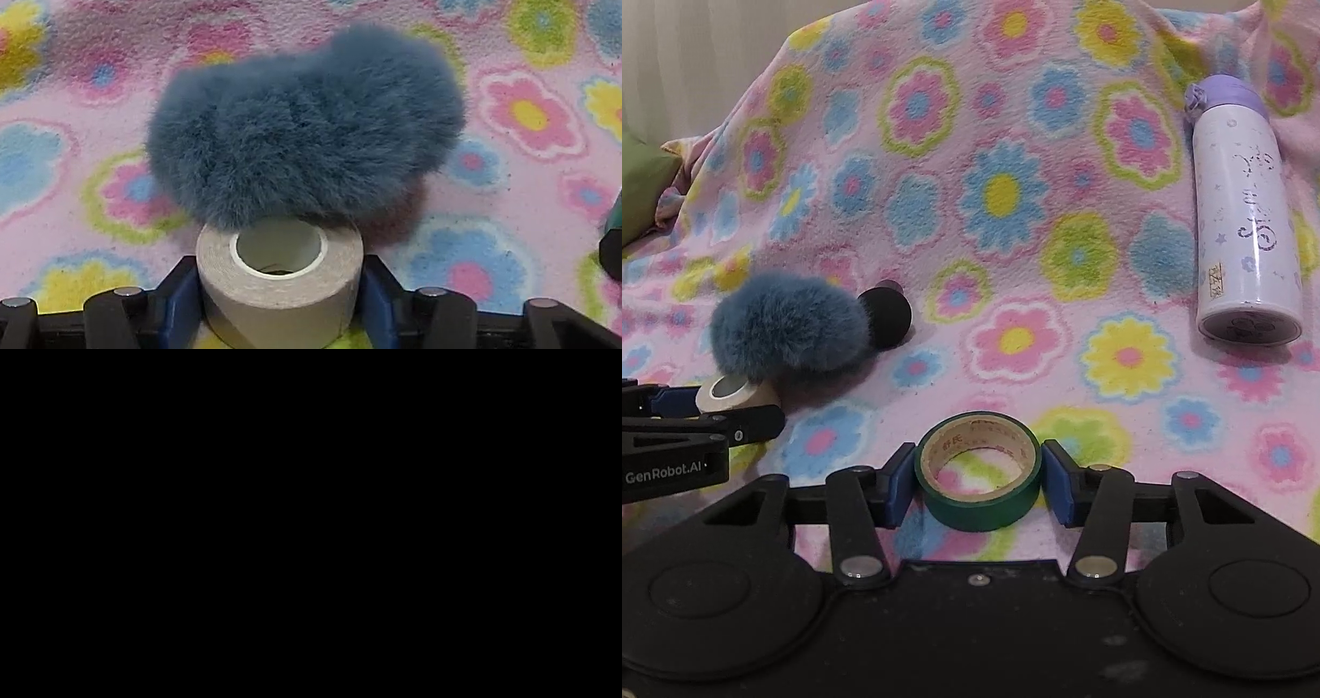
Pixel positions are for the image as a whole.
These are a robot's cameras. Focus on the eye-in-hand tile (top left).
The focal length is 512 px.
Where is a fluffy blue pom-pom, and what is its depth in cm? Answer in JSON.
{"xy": [304, 143], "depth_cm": 13.4}
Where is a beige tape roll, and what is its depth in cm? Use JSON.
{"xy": [277, 324], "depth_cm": 12.5}
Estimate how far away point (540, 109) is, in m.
0.25
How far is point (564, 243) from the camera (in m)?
0.17
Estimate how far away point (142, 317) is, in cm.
10.6
